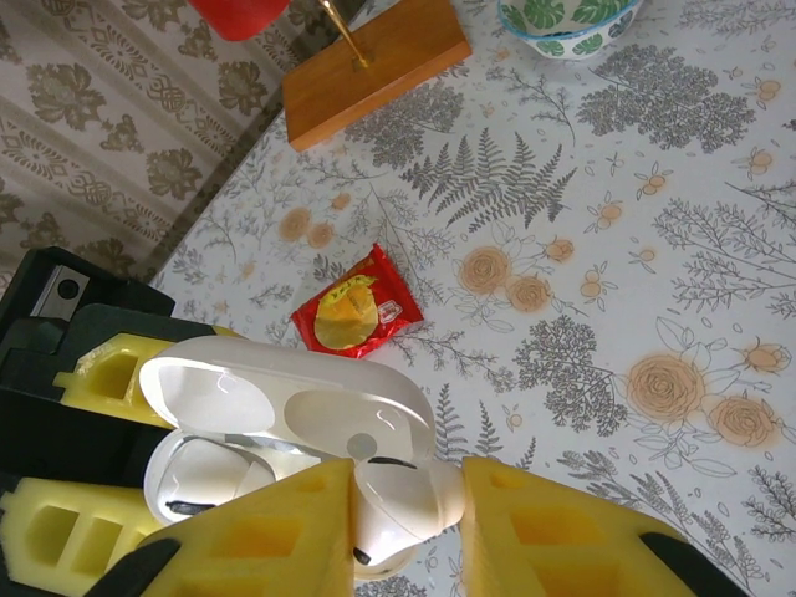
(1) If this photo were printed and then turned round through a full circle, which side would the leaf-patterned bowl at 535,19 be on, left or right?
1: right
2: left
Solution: 1
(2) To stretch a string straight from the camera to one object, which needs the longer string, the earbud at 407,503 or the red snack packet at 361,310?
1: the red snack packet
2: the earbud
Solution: 1
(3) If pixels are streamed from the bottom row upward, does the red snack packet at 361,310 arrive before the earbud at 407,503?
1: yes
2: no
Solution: 2
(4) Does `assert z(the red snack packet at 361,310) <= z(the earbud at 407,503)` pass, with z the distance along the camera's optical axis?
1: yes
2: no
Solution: 2
